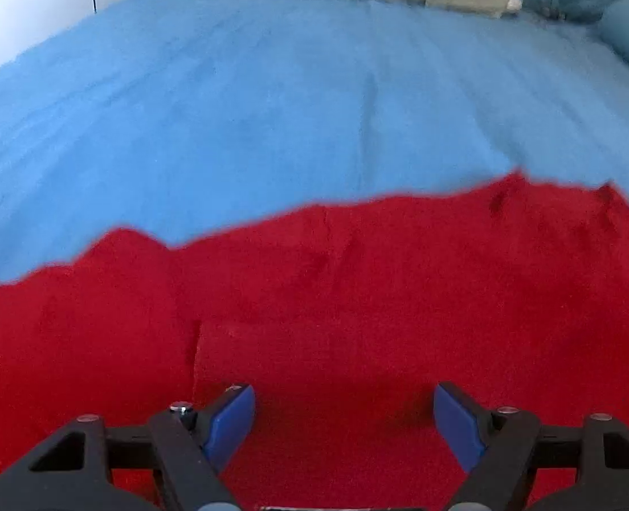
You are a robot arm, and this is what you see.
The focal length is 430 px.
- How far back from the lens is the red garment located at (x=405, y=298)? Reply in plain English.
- 188mm from the camera.
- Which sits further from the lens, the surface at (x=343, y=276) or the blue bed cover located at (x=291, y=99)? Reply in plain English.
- The farther one is the blue bed cover located at (x=291, y=99).
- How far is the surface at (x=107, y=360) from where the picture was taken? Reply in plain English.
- It's about 162mm away.
